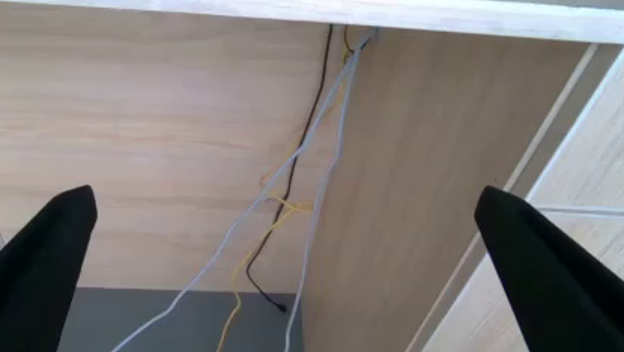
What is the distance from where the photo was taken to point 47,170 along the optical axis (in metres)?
0.951

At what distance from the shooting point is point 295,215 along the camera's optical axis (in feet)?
3.491

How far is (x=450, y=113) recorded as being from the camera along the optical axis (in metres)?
0.525

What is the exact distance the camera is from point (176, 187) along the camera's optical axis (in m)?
1.003

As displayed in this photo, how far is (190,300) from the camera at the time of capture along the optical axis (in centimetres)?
119.2

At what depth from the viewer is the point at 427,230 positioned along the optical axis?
0.549 meters

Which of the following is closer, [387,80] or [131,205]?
[387,80]

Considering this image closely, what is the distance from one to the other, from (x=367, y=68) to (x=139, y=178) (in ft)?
1.619

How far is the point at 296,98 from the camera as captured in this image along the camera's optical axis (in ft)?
2.930

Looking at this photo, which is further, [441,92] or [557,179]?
[441,92]

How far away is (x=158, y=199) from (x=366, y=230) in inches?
18.82

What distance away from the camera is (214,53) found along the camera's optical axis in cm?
83.3

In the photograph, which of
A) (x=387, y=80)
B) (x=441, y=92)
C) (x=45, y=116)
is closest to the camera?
(x=441, y=92)

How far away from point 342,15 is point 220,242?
36.47 inches

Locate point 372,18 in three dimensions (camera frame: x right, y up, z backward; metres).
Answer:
(0.027, 0.071, -0.245)

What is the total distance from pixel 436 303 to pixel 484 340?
2.34 inches

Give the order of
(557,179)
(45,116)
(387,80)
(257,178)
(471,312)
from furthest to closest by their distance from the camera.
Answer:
(257,178) → (45,116) → (387,80) → (471,312) → (557,179)

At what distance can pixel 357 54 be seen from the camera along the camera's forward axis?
810 mm

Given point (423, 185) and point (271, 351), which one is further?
point (271, 351)

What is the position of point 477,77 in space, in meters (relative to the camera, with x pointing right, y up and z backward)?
(0.146, 0.086, -0.482)

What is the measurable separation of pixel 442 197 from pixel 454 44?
15.3cm

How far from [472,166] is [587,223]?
0.118m

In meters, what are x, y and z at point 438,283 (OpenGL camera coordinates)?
(0.123, -0.107, -0.505)
